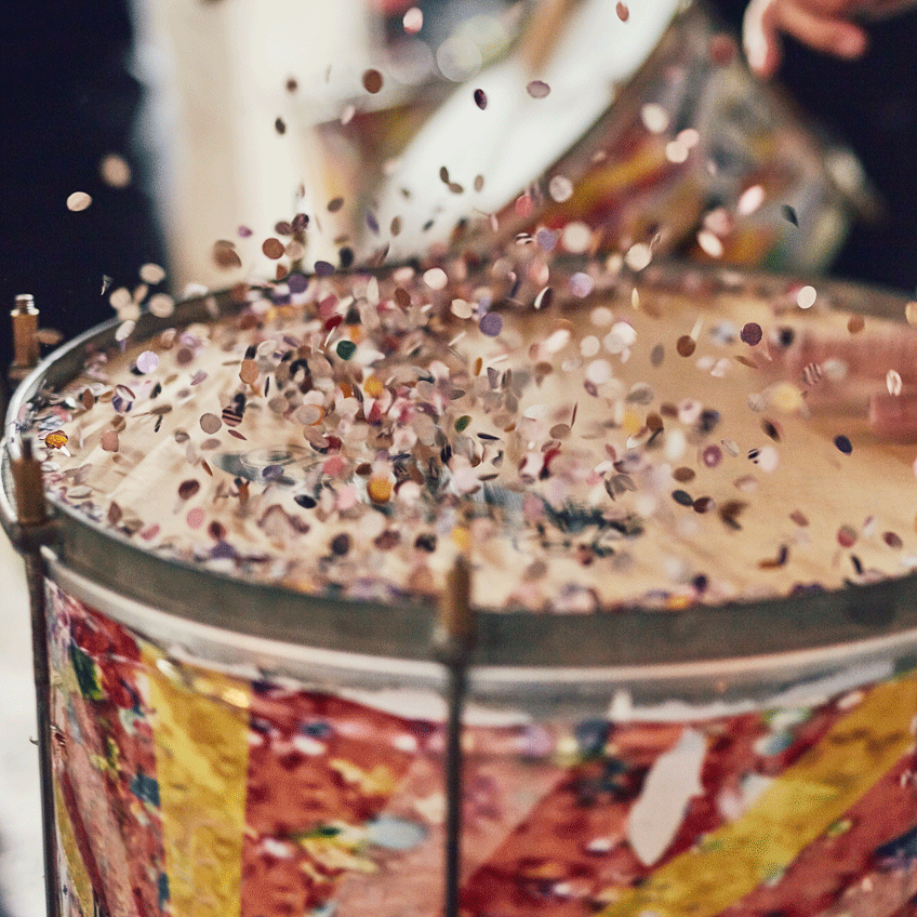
[INFO] the drum hoop at 575,633 camera depth (millimetres): 815
